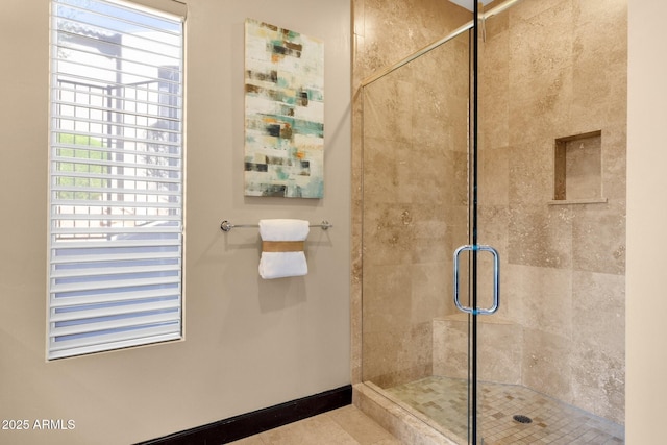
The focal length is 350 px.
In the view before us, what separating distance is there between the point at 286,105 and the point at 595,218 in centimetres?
183

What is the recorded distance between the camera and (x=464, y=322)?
5.41 ft

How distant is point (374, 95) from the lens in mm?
2100

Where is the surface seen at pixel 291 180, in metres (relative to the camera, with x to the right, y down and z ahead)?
(-0.23, -0.22, 1.90)

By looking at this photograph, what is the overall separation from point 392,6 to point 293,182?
1.35m

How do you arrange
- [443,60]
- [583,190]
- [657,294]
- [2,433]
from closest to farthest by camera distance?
[657,294]
[2,433]
[443,60]
[583,190]

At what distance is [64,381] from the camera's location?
56.3 inches

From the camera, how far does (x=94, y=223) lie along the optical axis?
1.49m

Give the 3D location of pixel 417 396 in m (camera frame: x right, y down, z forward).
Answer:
(0.45, 0.93, 1.89)

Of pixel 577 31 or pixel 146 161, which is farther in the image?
pixel 577 31

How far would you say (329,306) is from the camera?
81.4 inches

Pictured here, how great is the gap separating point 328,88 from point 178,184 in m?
1.00

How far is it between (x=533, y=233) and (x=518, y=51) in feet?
4.01

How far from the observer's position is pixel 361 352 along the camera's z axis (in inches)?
85.5

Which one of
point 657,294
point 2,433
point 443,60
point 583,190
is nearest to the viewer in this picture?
point 657,294

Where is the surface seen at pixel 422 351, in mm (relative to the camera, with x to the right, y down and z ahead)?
(498, 723, 1982)

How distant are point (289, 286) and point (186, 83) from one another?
1.13 meters

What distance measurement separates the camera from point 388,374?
2.05 metres

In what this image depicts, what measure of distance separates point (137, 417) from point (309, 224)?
1.18 metres

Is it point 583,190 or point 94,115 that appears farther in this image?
point 583,190

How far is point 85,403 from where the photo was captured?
147 centimetres

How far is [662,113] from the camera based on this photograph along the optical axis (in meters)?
0.75

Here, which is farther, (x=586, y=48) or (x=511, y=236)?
(x=511, y=236)
